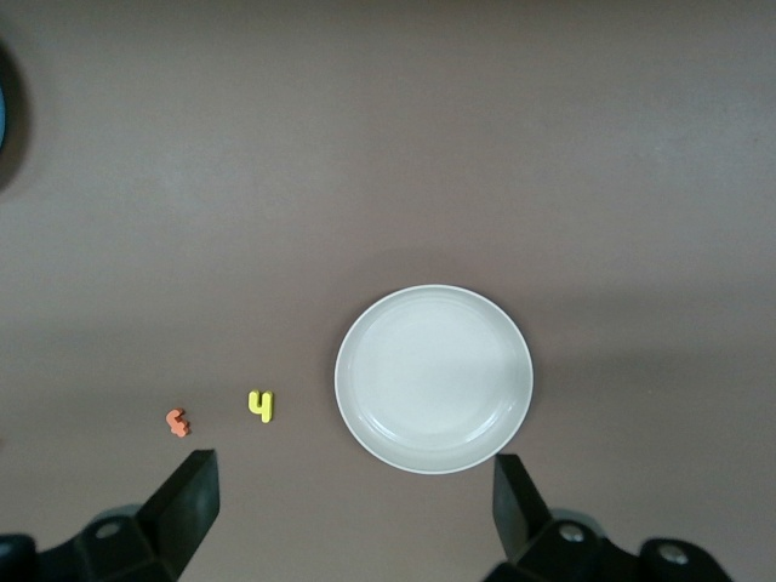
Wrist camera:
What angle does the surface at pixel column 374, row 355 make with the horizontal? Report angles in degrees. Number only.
5
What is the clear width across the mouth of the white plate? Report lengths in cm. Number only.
18.8
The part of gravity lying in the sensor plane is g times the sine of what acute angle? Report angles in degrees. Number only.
9
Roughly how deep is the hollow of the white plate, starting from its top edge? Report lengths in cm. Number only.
2.0
